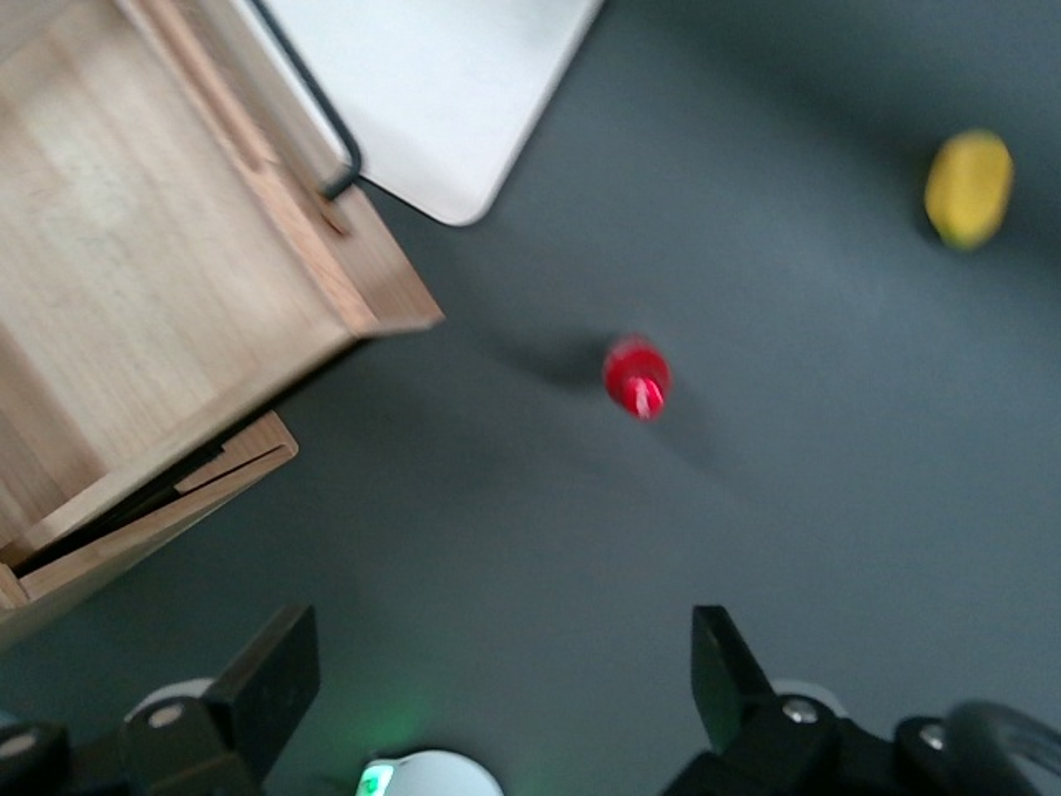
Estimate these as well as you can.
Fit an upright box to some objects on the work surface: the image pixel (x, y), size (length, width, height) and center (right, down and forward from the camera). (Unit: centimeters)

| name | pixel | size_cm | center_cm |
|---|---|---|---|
| red bottle | [637, 375] | [4.8, 4.2, 17.4] | [8.5, -2.7, 52.4] |
| yellow lemon | [970, 178] | [9.2, 5.8, 3.8] | [36.4, -17.5, 53.1] |

